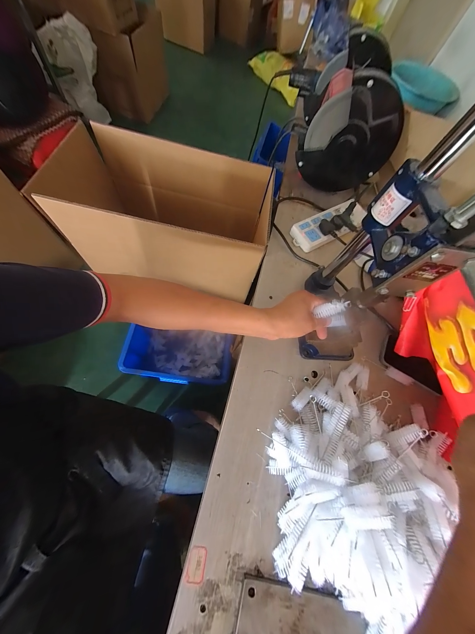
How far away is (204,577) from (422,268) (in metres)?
0.484

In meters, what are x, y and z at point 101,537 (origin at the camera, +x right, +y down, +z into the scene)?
(-0.255, 0.411, 0.387)

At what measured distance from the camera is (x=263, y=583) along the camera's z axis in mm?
286

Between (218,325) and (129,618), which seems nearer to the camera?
(218,325)

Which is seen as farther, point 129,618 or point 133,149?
point 133,149

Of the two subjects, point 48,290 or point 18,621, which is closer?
point 48,290

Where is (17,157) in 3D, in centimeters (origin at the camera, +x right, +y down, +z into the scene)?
(-83.2, -60.3, 78.7)

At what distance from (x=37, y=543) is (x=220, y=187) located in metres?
0.901

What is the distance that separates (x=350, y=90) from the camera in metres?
0.434

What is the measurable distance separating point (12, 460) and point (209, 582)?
1.175 ft

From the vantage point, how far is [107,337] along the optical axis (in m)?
1.019

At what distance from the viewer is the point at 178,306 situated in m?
0.311

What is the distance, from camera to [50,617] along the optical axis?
32.9cm

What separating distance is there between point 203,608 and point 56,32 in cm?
250.3

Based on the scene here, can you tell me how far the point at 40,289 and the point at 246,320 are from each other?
26.5 centimetres

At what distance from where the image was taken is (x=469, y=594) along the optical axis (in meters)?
0.123

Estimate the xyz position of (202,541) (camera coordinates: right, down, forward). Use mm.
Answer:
(-50, 322, 298)

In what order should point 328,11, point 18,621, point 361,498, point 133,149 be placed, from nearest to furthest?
point 361,498, point 18,621, point 133,149, point 328,11

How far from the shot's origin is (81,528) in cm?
37.3

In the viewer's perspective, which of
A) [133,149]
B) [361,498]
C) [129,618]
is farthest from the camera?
[133,149]

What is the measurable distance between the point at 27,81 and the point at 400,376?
1401 mm

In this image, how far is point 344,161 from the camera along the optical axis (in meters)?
0.548

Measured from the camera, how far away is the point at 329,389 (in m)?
0.384
